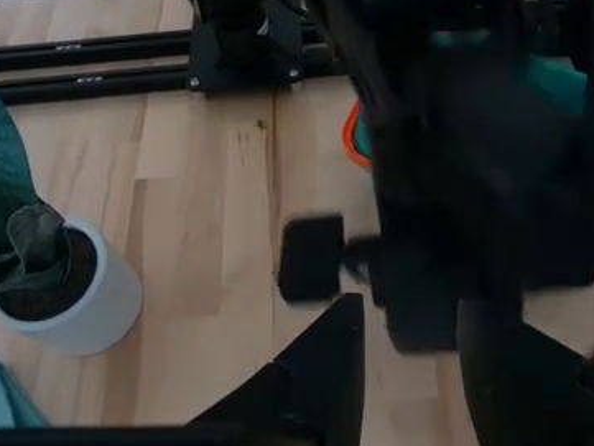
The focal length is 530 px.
Prompt: Guess how far point (147, 310) is from the lens. Use inches. Round it.
Response: 19 inches

Prompt: 4 inches — is point (397, 129) closer than that to the camera?
Response: No

Prompt: What's the depth of point (89, 415) in this frame (inches)? Round it.
Response: 18 inches

Prompt: i need the depth for point (45, 176)
Use inches. Round it.
Response: 23 inches

